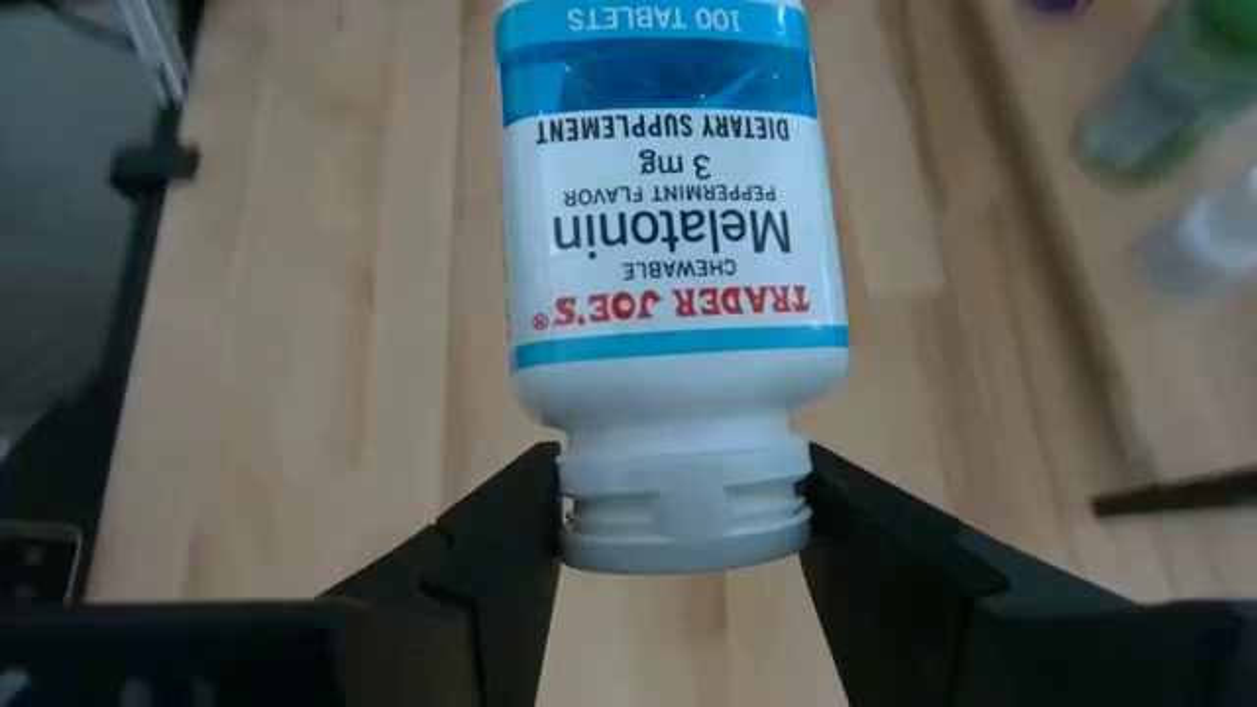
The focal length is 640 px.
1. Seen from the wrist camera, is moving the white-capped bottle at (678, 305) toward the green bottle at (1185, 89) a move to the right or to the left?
Right
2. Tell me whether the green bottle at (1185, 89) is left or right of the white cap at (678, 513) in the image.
Right
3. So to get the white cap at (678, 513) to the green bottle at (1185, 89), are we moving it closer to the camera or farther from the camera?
Farther
